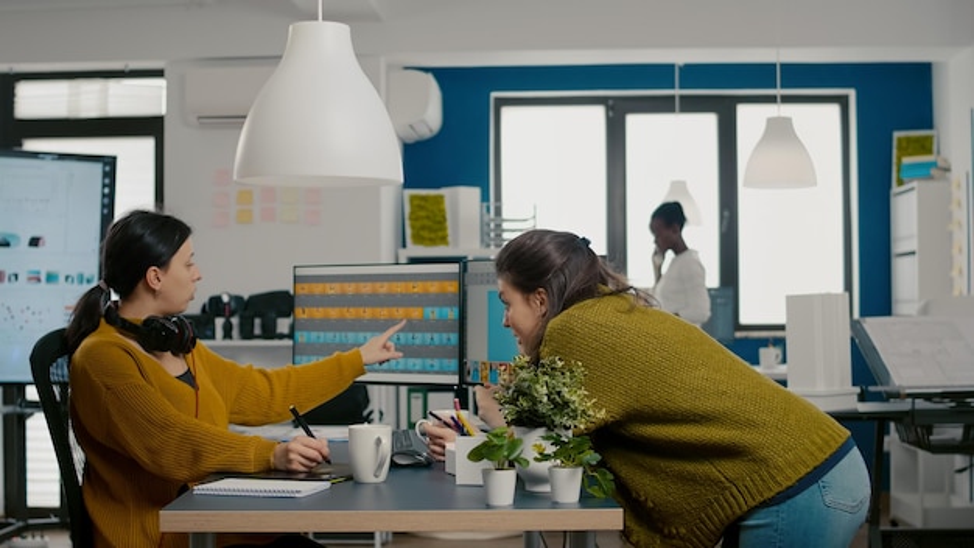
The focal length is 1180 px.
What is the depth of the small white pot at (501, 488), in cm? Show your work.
Opposite edges: (498, 469), (498, 507)
True span ≈ 6.2 cm
Span in pixels = 507 - 469 = 38 px
Depth = focal length · true span / span in pixels = 1180 · 6.2 / 38 = 192.5 cm
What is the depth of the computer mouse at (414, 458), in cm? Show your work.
Opposite edges: (391, 459), (431, 459)
True span ≈ 8.1 cm
Span in pixels = 431 - 391 = 40 px
Depth = focal length · true span / span in pixels = 1180 · 8.1 / 40 = 238.9 cm
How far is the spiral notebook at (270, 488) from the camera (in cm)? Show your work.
Opposite edges: (194, 486), (325, 490)
True span ≈ 22.4 cm
Span in pixels = √((325 - 194)² + (490 - 486)²) = 131 px
Depth = focal length · true span / span in pixels = 1180 · 22.4 / 131 = 201.8 cm
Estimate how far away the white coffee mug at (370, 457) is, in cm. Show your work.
Opposite edges: (370, 424), (370, 483)
True span ≈ 10.8 cm
Span in pixels = 483 - 424 = 59 px
Depth = focal length · true span / span in pixels = 1180 · 10.8 / 59 = 216.0 cm
